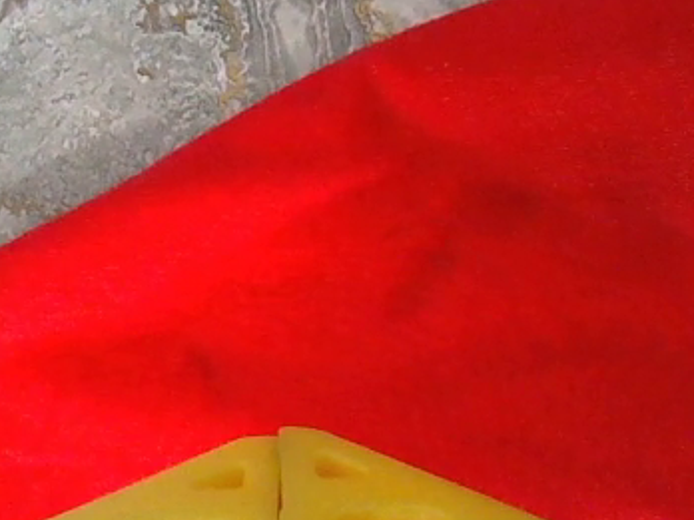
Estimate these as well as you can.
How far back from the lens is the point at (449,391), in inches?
5.2
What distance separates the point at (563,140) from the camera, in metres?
0.108
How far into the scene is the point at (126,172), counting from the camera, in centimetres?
15.6
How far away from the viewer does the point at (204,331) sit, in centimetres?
15.1
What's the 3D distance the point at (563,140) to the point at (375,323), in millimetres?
45
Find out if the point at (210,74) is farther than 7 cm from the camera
Yes.
